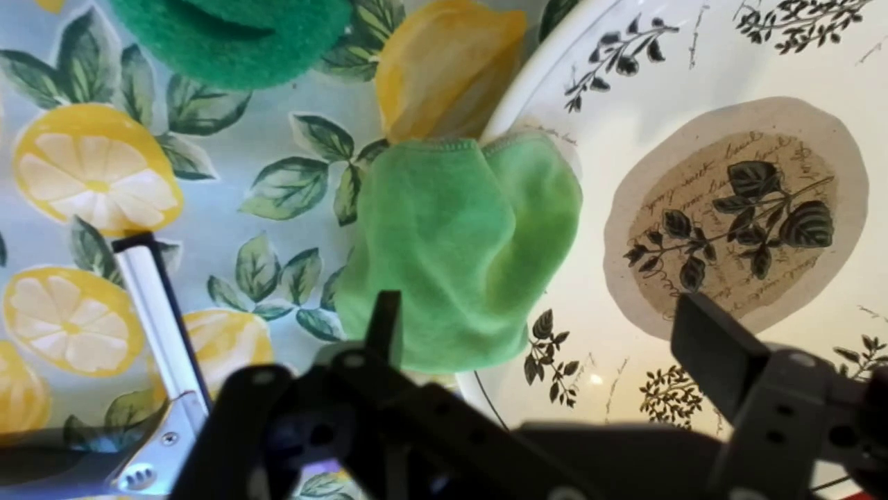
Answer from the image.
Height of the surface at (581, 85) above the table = 2.8 centimeters.
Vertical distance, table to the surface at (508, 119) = 6.9 centimeters.
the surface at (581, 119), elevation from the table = 1.9 centimeters.
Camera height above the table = 26.5 centimeters.
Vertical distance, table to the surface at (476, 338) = 9.0 centimeters.
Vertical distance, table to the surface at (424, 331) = 8.2 centimeters.
